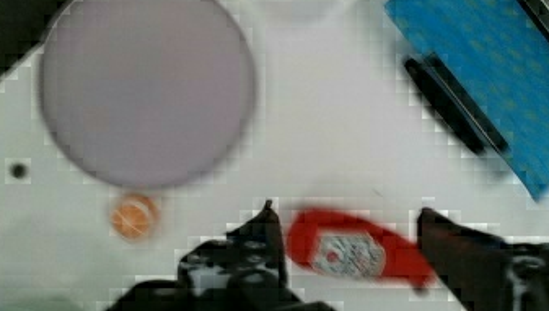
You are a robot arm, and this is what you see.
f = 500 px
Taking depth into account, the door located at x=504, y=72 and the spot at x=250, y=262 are 49.0cm apart.
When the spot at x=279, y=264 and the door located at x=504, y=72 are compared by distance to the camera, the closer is the spot at x=279, y=264.
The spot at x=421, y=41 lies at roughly 52.7cm from the camera.
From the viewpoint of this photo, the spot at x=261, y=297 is 10.4cm away.
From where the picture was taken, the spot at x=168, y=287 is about 10.5cm away.
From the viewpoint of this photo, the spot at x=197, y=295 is 11.0cm away.
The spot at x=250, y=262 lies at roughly 12.0cm from the camera.
